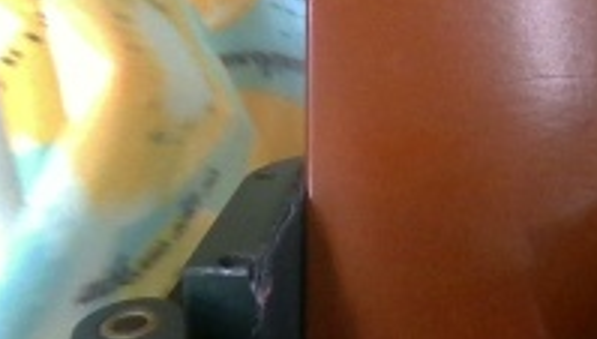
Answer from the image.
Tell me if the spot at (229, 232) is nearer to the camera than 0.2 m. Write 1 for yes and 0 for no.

1

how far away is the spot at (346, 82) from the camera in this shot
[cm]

8.9 cm

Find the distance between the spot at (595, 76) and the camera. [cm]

8.4 cm

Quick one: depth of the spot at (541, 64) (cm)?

8.5 cm

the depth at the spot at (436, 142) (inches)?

3.4 in

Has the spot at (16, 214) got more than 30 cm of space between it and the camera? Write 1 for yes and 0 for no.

0

